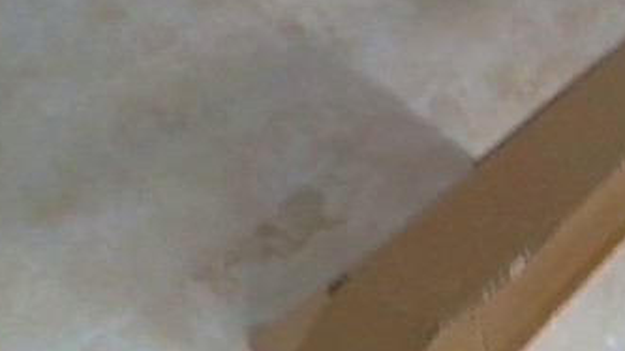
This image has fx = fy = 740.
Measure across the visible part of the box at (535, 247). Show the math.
Real span: about 4.8 cm
Edge pixels: (474, 169), (571, 293)
Span in pixels = sqrt((571 - 474)^2 + (293 - 169)^2) = 157 px
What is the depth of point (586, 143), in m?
0.217
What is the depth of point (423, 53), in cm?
42.6
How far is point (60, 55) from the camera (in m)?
0.370
